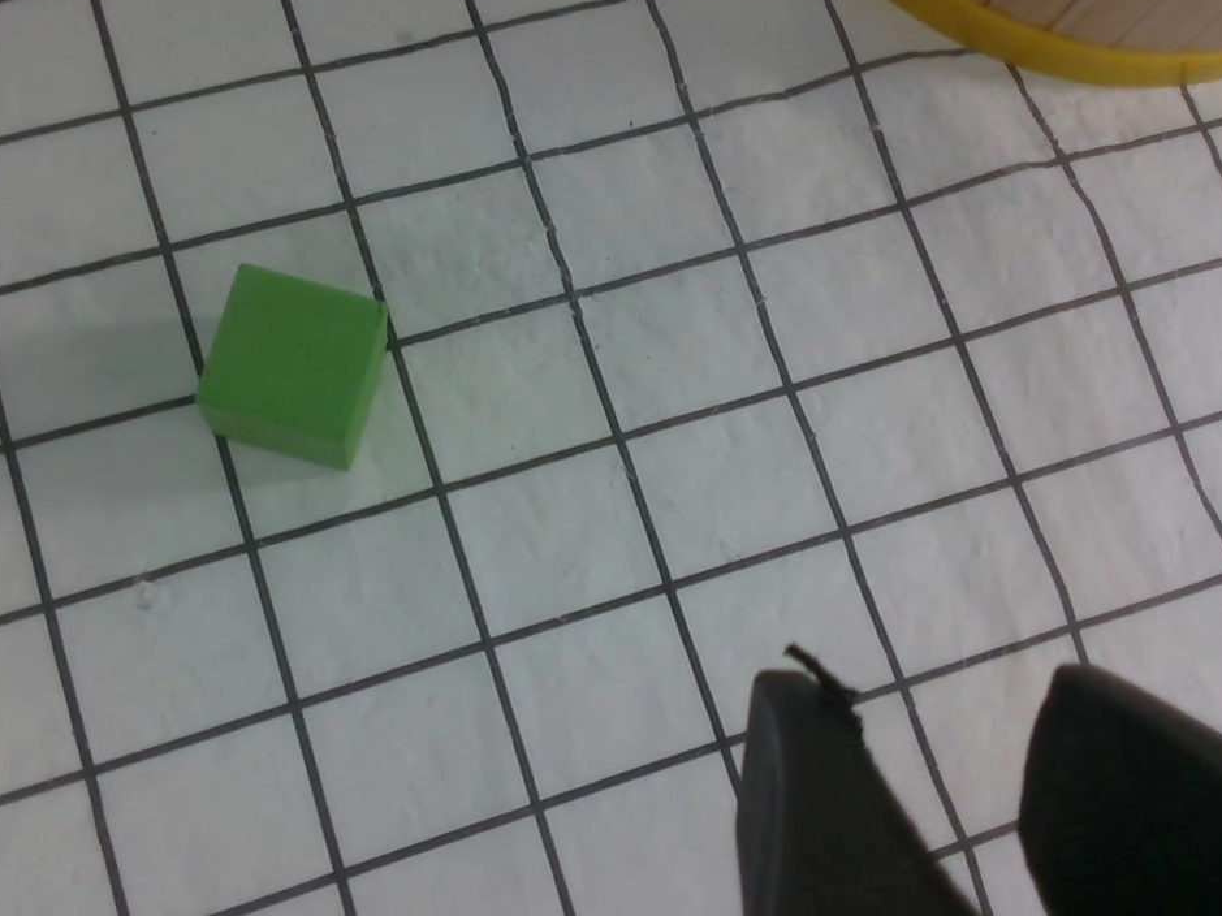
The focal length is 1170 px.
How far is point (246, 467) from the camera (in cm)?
29.1
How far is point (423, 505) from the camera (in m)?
0.294
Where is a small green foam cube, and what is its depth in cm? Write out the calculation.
Position in the image: (293, 364)
Opposite edges: (270, 448), (316, 284)
Span in the image = √((316 − 270)² + (448 − 284)²) = 170 px
Actual span ≈ 4.0 cm
Depth = focal length × actual span ÷ span in the image = 1170 × 4.0 ÷ 170 = 27.5 cm
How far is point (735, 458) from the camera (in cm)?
30.5
